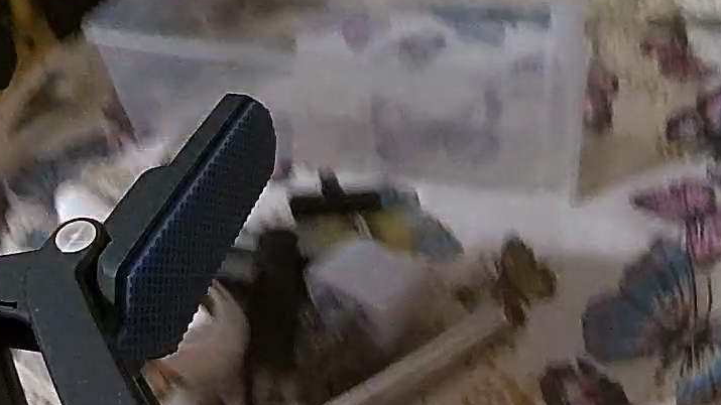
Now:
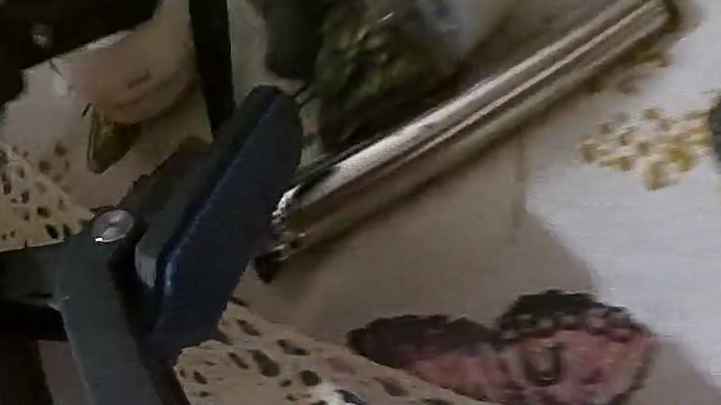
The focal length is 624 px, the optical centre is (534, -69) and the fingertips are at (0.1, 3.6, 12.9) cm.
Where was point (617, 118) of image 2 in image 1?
[484, 383]
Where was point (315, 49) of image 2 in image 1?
[291, 343]
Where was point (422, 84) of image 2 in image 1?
[363, 368]
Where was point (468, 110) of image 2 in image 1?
[392, 378]
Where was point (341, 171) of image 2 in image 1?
out of view
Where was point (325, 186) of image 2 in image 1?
out of view
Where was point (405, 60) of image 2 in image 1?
[351, 353]
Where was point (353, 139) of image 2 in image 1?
[323, 399]
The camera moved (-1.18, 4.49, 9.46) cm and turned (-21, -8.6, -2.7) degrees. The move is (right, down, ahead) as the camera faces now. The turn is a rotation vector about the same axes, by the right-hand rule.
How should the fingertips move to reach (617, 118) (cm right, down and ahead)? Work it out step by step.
Match in image 1: (484, 383)
Lens distortion: too large to triangulate
Estimated depth ≈ 13.7 cm
Right of the camera ≈ 1.9 cm
Down from the camera ≈ 4.3 cm
From the fingertips = (right, down, depth) - fingertips = (1.9, 4.3, 13.7) - (0.1, 3.6, 12.9) = (1.8, 0.7, 0.8) cm
Between the fingers? maybe
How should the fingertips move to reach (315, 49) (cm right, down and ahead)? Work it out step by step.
Match in image 1: (291, 343)
Lens distortion: too large to triangulate
Estimated depth ≈ 13.6 cm
Right of the camera ≈ -5.1 cm
Down from the camera ≈ 2.7 cm
From the fingertips = (right, down, depth) - fingertips = (-5.1, 2.7, 13.6) - (0.1, 3.6, 12.9) = (-5.2, -0.9, 0.7) cm
Between the fingers? no
